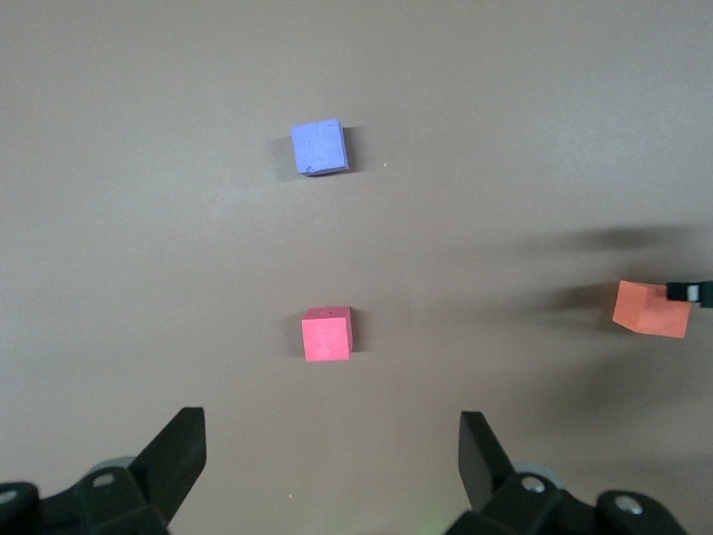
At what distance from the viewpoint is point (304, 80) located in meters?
0.581

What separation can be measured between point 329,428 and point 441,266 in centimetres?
29.9

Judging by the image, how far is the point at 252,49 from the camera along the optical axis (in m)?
0.578

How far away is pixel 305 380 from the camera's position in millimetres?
648

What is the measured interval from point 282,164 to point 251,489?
1.663ft

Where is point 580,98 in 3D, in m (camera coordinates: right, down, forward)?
(0.292, -0.229, 0.566)

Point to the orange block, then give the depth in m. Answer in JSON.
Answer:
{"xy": [651, 308], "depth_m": 0.546}

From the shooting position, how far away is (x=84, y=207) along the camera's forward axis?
24.58 inches

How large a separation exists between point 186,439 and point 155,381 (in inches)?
23.59

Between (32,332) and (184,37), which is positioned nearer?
(184,37)

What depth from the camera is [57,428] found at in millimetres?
683

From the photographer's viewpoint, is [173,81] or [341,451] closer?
[173,81]

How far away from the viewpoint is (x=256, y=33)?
575mm

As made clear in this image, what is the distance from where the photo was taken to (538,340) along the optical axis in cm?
61.9

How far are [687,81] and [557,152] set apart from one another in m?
0.182

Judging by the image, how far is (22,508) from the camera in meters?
0.094

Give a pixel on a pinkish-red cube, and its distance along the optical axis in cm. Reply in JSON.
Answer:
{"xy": [325, 333], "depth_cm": 57.2}

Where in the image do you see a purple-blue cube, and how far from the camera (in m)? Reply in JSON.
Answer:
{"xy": [319, 147], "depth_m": 0.537}

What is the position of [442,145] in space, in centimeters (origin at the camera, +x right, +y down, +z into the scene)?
(11.2, -17.2, 58.5)
